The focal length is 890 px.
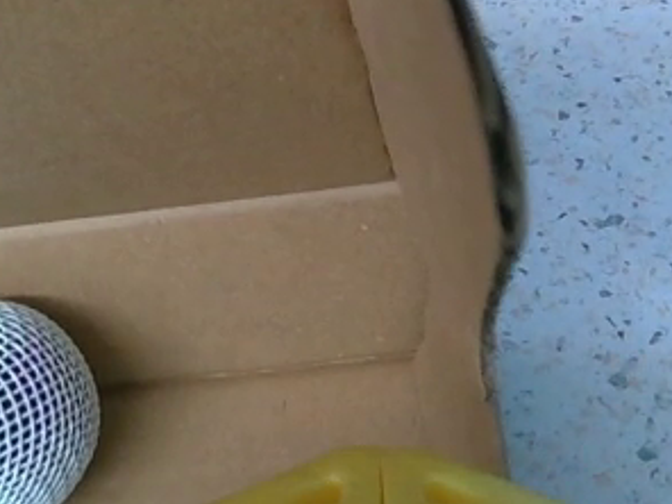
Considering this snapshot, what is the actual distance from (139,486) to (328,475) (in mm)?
124

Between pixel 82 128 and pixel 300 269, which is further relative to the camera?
pixel 300 269

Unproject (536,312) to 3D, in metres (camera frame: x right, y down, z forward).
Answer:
(0.048, 0.014, 0.214)

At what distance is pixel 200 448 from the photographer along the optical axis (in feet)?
0.660

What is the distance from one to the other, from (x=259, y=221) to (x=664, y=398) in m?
0.098

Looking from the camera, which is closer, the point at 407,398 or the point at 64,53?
the point at 64,53

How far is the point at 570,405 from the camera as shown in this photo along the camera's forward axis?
0.654 ft

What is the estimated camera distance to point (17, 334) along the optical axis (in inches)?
6.92

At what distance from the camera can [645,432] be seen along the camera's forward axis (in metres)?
0.193

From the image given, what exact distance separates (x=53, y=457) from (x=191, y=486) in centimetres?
3.3

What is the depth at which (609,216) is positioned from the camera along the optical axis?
22.5cm

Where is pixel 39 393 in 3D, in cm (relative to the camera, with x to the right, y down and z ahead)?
(-5.6, 2.6, 17.3)

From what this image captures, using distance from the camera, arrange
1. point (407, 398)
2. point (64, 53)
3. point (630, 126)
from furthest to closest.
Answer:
point (630, 126), point (407, 398), point (64, 53)

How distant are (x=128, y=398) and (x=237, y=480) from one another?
3.4 cm

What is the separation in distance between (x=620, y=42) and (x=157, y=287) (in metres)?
0.160

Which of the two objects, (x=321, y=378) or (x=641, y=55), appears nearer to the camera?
(x=321, y=378)

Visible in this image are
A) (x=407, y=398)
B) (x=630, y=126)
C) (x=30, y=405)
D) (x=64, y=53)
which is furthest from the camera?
(x=630, y=126)

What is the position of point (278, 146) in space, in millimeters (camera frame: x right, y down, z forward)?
(-10, -18, 153)

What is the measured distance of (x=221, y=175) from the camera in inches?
6.32

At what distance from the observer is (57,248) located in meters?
0.178

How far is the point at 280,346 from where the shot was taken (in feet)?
0.658

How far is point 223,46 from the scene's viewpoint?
5.11 inches

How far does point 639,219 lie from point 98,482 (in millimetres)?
143
